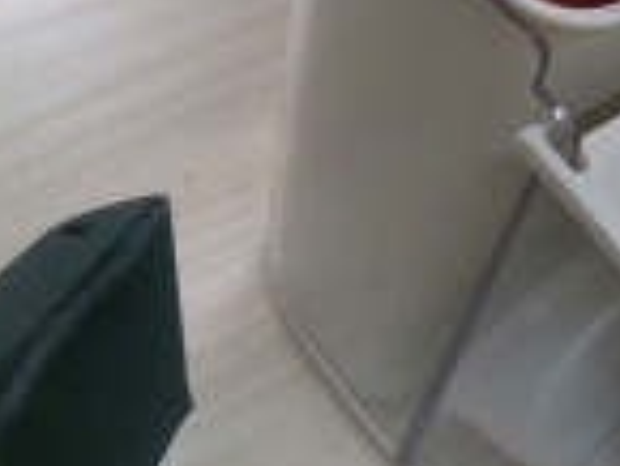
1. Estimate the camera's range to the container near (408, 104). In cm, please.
around 14.8 cm
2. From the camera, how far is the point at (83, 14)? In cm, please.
around 29.4 cm
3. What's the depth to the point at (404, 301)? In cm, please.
around 17.9 cm
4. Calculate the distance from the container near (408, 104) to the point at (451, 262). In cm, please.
around 2.9 cm
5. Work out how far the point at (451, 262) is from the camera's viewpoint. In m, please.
around 0.157 m
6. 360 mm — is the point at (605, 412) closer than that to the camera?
yes
